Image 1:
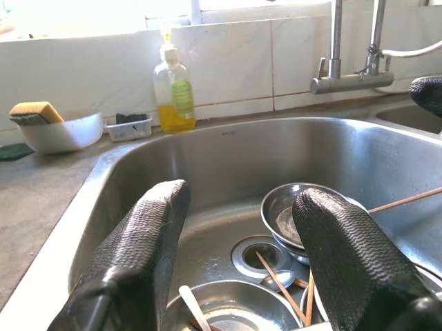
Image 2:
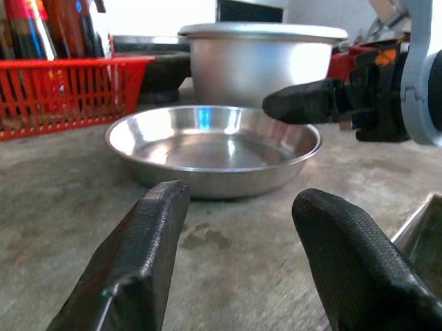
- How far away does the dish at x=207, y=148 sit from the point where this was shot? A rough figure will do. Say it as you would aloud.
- twenty-nine centimetres
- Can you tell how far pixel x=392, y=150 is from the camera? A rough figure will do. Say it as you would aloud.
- thirty-two centimetres
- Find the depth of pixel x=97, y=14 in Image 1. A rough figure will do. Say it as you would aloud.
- sixty-five centimetres
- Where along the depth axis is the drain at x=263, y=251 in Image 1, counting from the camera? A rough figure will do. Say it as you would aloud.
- fifty-two centimetres
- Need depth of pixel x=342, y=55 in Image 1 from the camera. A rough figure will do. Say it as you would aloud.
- sixty-four centimetres
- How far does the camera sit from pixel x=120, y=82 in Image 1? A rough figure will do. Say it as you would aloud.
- fifty-six centimetres
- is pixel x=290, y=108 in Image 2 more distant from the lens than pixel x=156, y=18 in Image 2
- no
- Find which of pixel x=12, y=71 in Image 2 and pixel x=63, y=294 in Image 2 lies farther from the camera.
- pixel x=12, y=71 in Image 2
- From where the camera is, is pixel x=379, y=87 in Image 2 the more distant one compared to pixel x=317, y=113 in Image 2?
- no
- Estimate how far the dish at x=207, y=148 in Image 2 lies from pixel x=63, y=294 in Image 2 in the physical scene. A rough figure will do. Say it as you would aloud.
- nineteen centimetres
